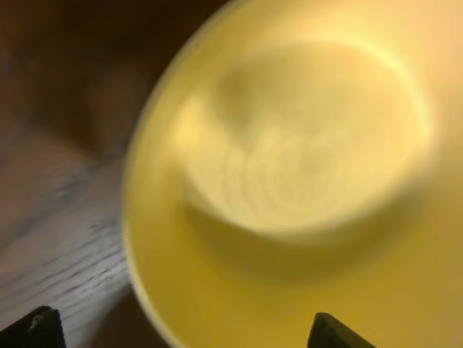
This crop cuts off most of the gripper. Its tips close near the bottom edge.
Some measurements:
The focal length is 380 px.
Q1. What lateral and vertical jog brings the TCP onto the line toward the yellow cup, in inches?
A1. Correction is 2.3 inches right and 0.8 inches up.

